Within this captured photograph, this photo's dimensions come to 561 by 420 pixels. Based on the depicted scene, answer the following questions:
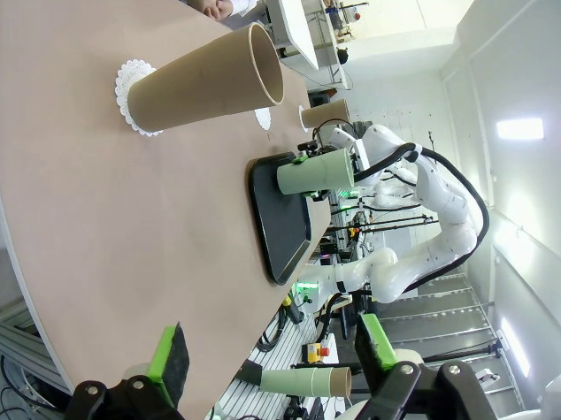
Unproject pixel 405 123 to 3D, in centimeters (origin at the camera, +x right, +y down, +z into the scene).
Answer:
(159.7, -110.8, 378.9)

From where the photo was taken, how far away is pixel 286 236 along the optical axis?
738 millimetres

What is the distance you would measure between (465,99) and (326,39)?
1.97 m

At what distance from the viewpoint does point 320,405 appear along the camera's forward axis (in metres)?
1.11

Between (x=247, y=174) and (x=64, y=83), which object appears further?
(x=247, y=174)

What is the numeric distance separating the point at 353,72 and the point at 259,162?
3.57 metres

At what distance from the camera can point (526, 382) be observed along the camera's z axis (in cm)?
223.8

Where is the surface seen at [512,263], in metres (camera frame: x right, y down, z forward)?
(2.772, 0.625, 3.087)

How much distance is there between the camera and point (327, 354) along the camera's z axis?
1197 millimetres

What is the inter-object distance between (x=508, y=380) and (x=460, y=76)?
3.75 metres

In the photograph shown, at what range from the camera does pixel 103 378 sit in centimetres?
23.3

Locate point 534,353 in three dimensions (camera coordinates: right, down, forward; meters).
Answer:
(2.704, 1.510, 2.370)

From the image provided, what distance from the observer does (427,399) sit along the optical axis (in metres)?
0.07

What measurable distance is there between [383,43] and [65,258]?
387.0 centimetres

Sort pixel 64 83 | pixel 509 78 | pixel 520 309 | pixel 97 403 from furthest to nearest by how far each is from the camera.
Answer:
pixel 520 309 > pixel 509 78 > pixel 64 83 > pixel 97 403

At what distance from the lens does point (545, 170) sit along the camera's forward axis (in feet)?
7.33

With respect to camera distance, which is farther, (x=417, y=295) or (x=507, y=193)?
(x=417, y=295)

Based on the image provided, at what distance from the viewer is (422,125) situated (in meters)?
3.75

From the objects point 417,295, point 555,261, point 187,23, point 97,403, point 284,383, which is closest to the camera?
point 97,403

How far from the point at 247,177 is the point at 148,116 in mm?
288

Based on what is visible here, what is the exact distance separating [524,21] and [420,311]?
4.03 meters

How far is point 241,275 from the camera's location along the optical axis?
1.693 ft

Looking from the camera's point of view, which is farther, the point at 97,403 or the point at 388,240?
the point at 388,240
